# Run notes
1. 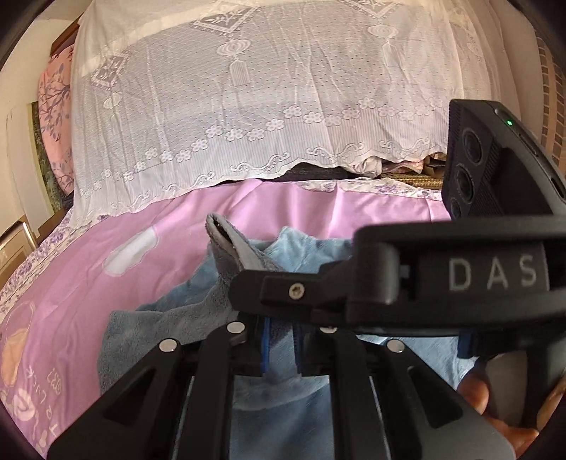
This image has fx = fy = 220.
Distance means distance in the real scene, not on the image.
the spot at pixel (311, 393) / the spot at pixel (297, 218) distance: 32.7 cm
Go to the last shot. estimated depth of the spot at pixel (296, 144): 59.4 cm
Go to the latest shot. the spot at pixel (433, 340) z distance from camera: 16.7 cm
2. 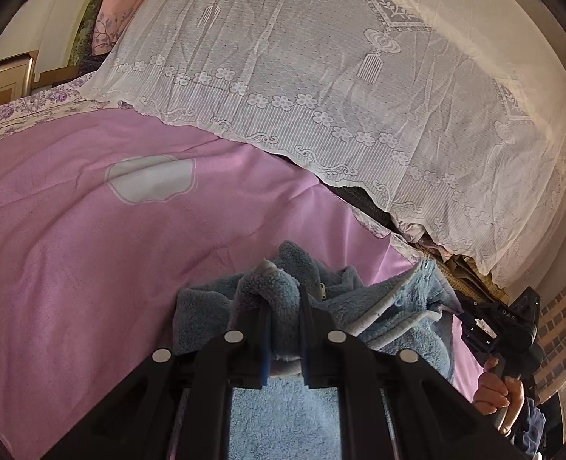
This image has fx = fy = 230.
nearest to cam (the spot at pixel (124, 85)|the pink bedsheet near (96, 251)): the pink bedsheet near (96, 251)
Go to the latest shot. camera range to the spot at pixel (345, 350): 6.8 cm
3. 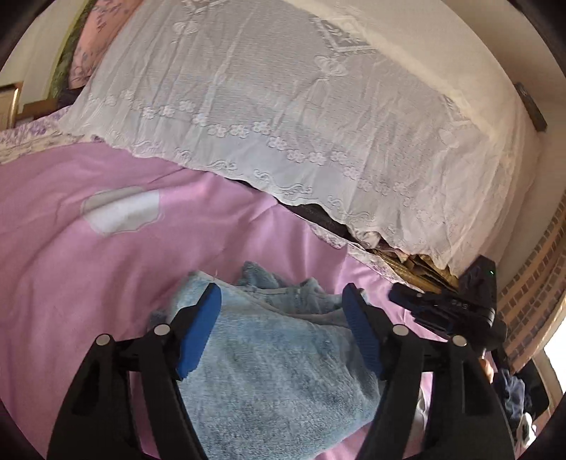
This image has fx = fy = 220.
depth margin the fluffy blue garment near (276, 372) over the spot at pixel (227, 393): 3.8 cm
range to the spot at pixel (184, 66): 42.4 cm
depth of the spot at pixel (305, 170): 59.4 cm
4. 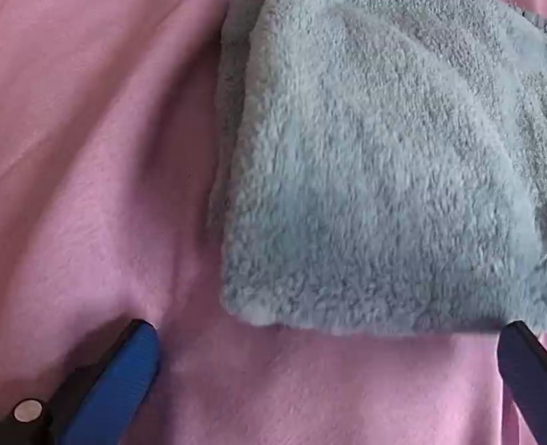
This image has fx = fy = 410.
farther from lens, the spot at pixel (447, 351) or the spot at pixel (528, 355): the spot at pixel (447, 351)
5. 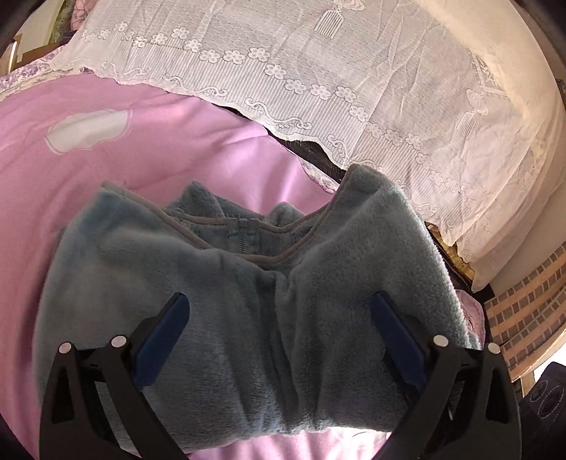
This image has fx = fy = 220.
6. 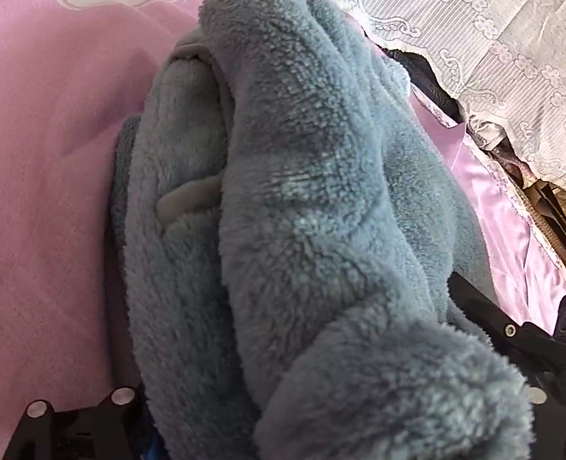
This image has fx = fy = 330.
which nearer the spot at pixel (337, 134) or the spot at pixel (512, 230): the spot at pixel (337, 134)
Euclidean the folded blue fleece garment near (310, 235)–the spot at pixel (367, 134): 2.8 cm
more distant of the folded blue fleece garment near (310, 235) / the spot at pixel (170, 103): the spot at pixel (170, 103)
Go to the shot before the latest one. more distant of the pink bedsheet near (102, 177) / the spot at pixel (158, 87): the spot at pixel (158, 87)
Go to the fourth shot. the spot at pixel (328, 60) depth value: 12.0 cm
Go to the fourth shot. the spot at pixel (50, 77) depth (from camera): 15.7 cm
